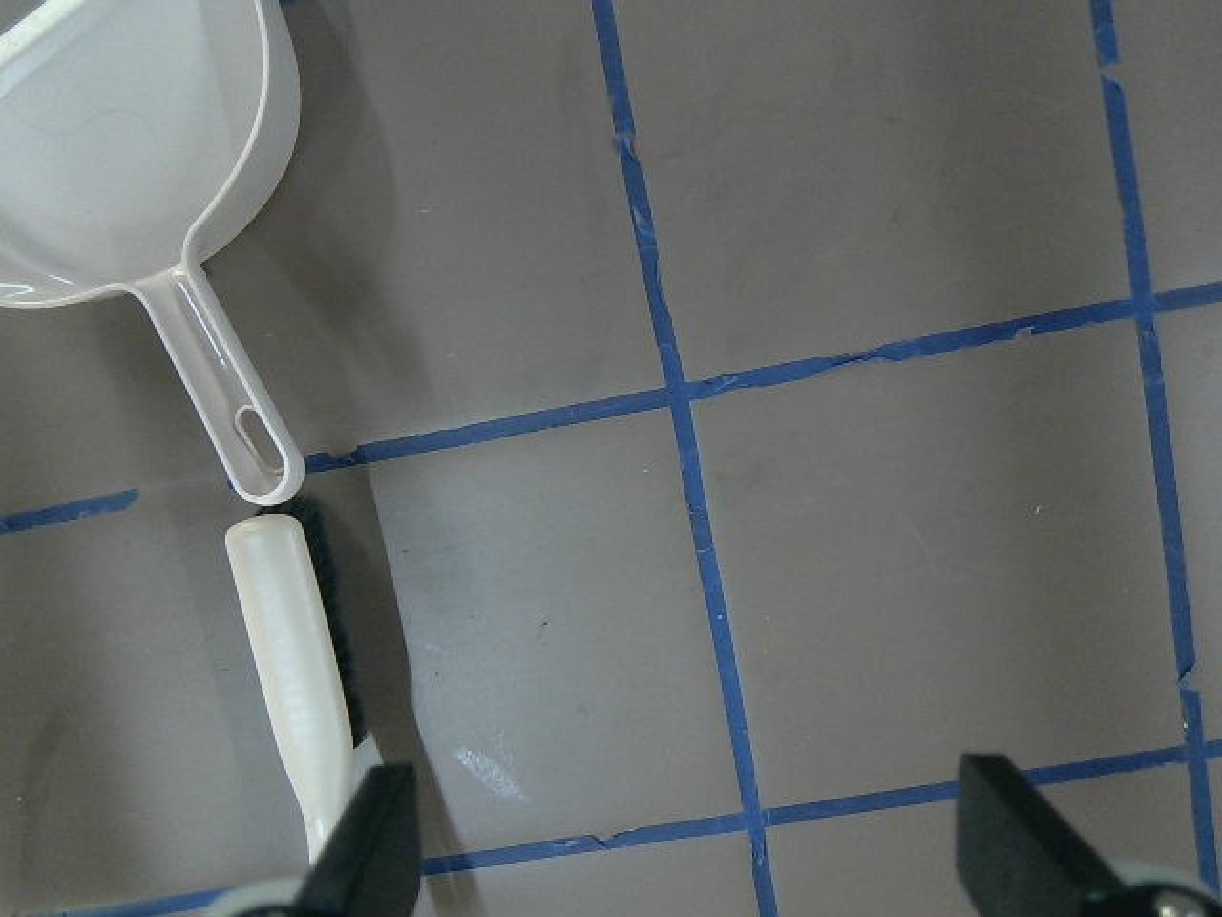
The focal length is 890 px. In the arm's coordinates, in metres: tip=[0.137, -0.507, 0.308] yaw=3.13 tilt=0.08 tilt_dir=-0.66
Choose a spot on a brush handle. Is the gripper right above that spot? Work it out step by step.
Brush handle: at (270, 554)
Where the gripper would land: (678, 530)
Gap right in the picture ≈ -0.201 m
Gap up in the picture ≈ -0.003 m
Picture right, in the arm's axes = (cos(yaw), sin(yaw)) = (cos(3.13), sin(3.13)) = (-1.000, 0.012)
Picture up, in the arm's axes = (-sin(yaw), cos(yaw)) = (-0.012, -1.000)
Move = gap right × picture right + gap up × picture up = -0.201 × (-1.000, 0.012) + (-0.003) × (-0.012, -1.000) = (0.201, 0.001) m
New position = tip + move = (0.137, -0.507) + (0.201, 0.001) = (0.338, -0.506) m
Distance to move = √(0.201² + 0.001²) = 0.201 m
Lined up (within 0.02 m)? 0.201 ≥ 0.02, so no
